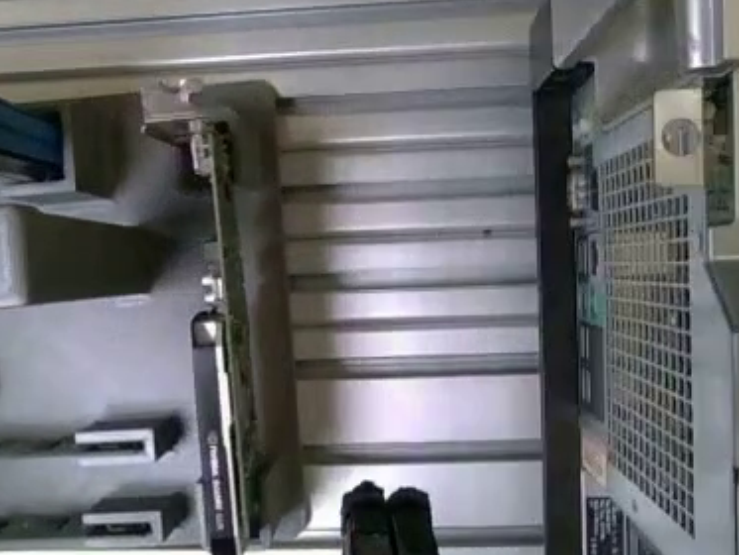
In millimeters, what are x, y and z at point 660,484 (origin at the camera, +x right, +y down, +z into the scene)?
(87, 62, 237)

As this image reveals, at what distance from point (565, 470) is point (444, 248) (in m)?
0.11

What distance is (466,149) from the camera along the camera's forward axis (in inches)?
13.81

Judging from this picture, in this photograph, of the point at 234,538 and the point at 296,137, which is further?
the point at 296,137

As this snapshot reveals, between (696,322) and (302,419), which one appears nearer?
(696,322)

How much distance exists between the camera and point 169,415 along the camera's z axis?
13.64 inches

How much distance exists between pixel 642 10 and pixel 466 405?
0.19 metres

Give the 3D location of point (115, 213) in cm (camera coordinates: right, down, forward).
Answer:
(-11.4, -2.9, 34.7)

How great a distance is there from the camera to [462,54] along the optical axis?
1.148 feet

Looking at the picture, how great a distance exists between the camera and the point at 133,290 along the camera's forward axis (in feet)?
1.07

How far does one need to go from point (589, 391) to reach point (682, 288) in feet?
0.36

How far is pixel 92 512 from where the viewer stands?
332mm

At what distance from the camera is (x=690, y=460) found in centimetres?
21.1

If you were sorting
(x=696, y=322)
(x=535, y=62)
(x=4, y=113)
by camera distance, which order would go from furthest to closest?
(x=535, y=62) → (x=4, y=113) → (x=696, y=322)

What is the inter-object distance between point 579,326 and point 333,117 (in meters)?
0.14

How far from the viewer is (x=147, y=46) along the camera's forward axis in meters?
0.35

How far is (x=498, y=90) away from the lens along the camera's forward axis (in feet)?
1.15

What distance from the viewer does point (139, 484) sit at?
1.139ft

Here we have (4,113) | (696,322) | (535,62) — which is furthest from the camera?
(535,62)

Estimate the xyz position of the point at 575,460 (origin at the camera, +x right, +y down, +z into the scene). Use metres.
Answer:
(0.087, 0.078, 0.334)

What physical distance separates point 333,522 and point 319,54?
0.698 feet

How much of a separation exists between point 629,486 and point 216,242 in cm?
16.6

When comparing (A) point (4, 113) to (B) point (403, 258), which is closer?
(A) point (4, 113)
